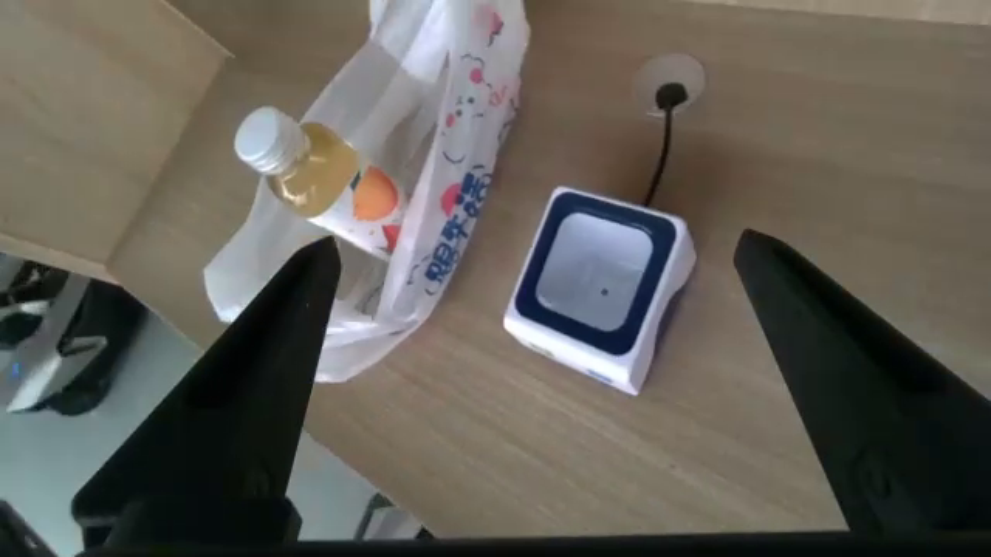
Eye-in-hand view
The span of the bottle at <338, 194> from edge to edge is 6 cm.
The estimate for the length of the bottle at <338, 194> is 14 cm.
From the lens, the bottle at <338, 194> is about 35 cm away.
